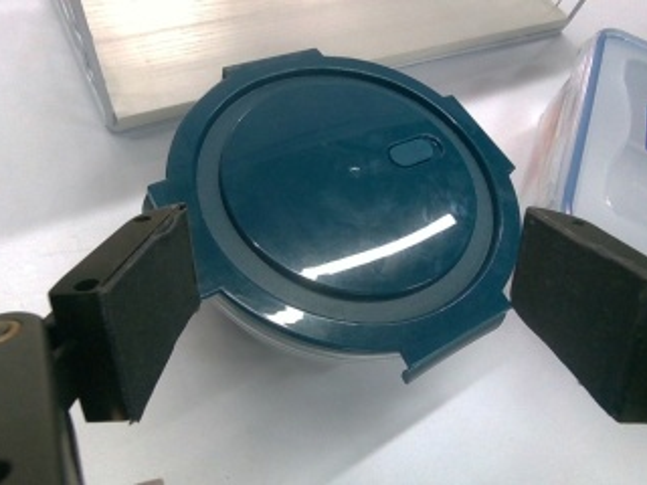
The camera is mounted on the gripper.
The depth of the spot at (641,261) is 8 cm.
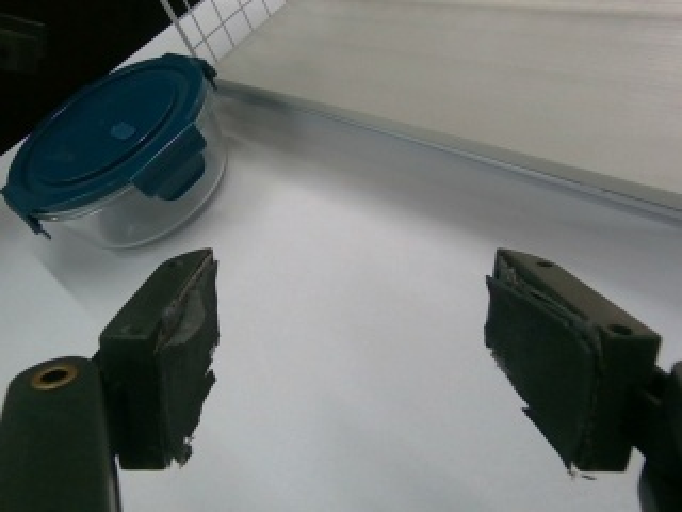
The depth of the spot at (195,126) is 27 cm.
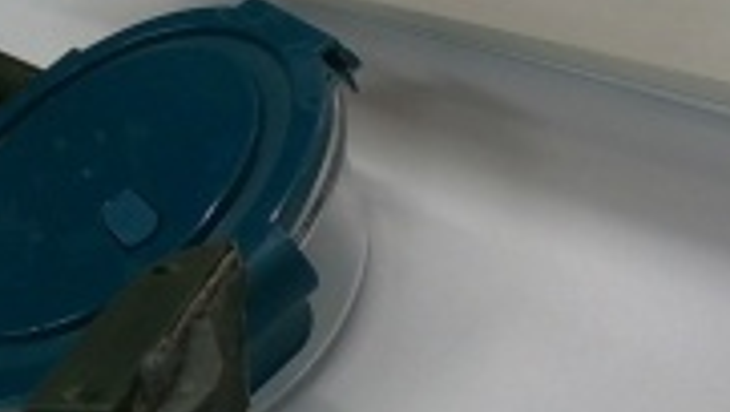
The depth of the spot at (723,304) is 23 cm.
